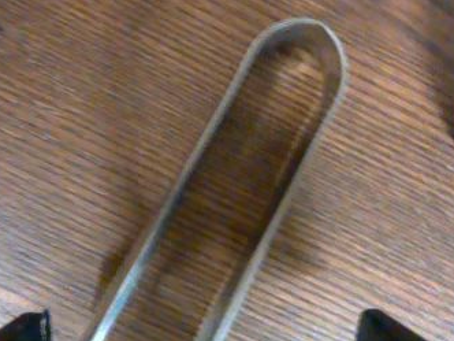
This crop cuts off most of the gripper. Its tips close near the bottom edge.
**Tell me if the metal utensil at [305, 33] is further right than the fingers. True or false?**
true

**How far past the fingertips, in the pointing direction, is the metal utensil at [305, 33] (m)?**
about 0.045 m

**Gripper vs the metal utensil at [305, 33] in the camera picture: move up or move down to point straight at it?**
up

